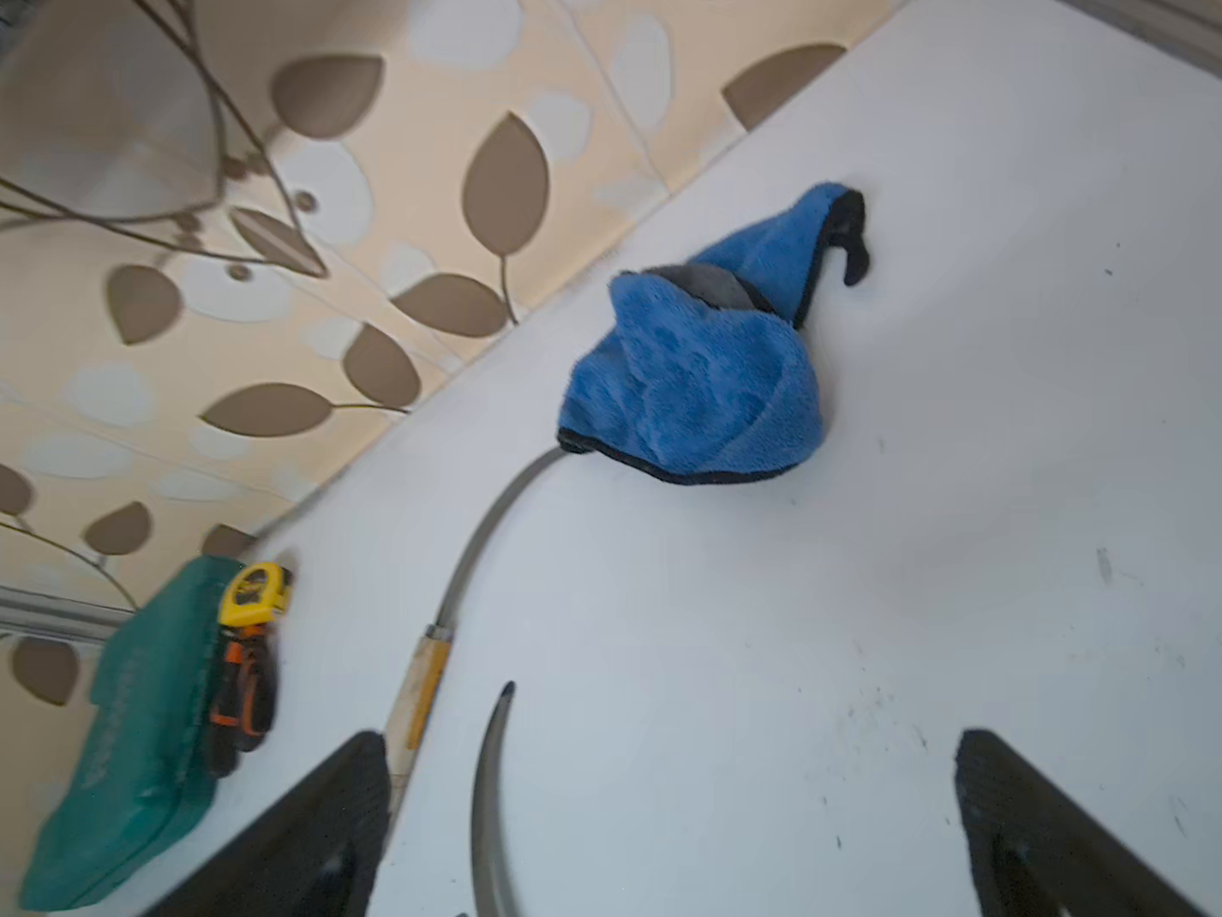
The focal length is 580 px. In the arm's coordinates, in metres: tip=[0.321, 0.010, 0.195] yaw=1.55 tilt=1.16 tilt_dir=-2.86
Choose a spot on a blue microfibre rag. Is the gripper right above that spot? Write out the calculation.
Blue microfibre rag: at (691, 398)
Where the gripper would land: (939, 824)
Gap right in the picture ≈ -0.083 m
Gap up in the picture ≈ 0.202 m
Picture right, in the arm's axes = (cos(yaw), sin(yaw)) = (cos(1.55), sin(1.55)) = (0.021, 1.000)
Picture up, in the arm's axes = (-sin(yaw), cos(yaw)) = (-1.000, 0.021)
Move = gap right × picture right + gap up × picture up = -0.083 × (0.021, 1.000) + 0.202 × (-1.000, 0.021) = (-0.204, -0.079) m
Goal = tip + move = (0.321, 0.010) + (-0.204, -0.079) = (0.117, -0.069) m
Distance to move = √((-0.204)² + (-0.079)²) = 0.219 m
Lined up (within 0.02 m)? 0.219 ≥ 0.02, so no
